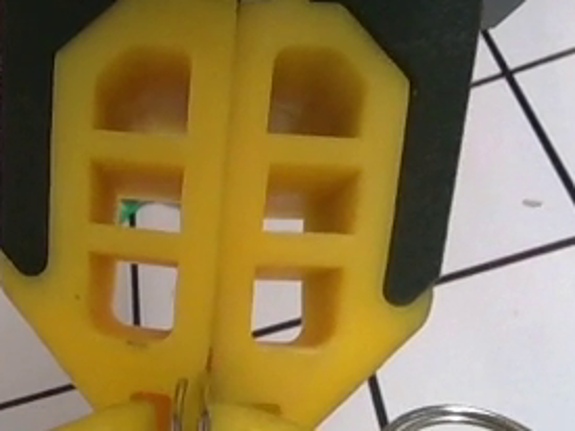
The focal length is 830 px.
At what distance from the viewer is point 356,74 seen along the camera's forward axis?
92mm

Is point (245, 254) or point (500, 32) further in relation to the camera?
point (500, 32)

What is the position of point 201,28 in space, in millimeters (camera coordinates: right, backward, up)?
(-9, -89, 20)

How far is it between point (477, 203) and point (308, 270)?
0.285 m

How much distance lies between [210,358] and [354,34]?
0.040 metres

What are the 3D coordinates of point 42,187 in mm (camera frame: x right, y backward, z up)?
(-28, -91, 3)

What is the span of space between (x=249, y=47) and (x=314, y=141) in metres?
0.013

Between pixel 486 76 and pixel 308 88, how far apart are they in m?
0.333

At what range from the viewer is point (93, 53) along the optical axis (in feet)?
0.289

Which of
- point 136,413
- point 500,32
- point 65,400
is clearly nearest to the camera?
point 136,413

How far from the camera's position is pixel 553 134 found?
383 millimetres

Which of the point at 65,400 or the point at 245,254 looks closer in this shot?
the point at 245,254

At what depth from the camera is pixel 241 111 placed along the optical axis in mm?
92

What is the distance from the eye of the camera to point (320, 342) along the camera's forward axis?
9.9 cm

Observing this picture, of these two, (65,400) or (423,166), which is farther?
(65,400)

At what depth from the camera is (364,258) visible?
0.316 ft

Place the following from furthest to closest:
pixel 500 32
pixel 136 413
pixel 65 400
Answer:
1. pixel 500 32
2. pixel 65 400
3. pixel 136 413

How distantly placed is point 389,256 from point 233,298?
18 millimetres

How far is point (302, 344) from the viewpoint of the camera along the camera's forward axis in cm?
10.0

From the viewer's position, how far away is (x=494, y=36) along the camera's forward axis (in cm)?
42.8

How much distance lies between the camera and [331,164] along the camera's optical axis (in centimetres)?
9.3

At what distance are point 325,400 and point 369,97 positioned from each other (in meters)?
0.036

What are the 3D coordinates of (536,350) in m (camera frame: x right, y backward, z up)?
(0.091, -0.328, -0.049)
